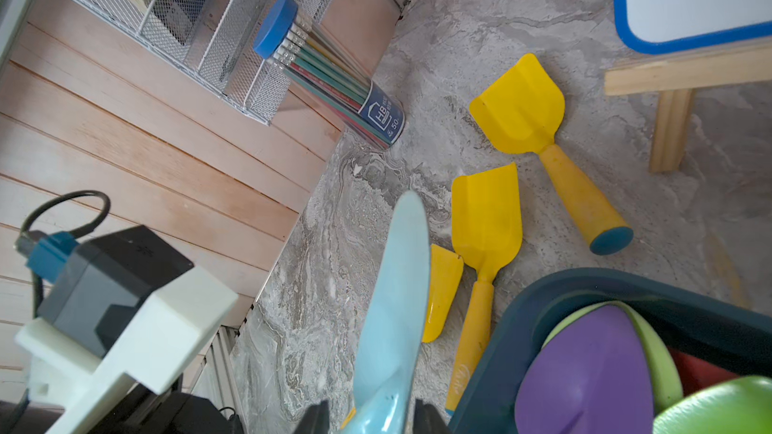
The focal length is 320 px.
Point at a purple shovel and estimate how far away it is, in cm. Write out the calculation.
Pixel: (586, 398)
Endpoints: (516, 421), (653, 401)
Size in pixels = sqrt((653 - 516)^2 + (421 - 401)^2) = 138 px
Physical size: about 7.9 cm
Distance from the camera = focal length * physical size / size in pixels = 320 * 7.9 / 138 = 18.3 cm
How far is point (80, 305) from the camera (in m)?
0.097
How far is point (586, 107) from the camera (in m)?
0.276
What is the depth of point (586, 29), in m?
0.301
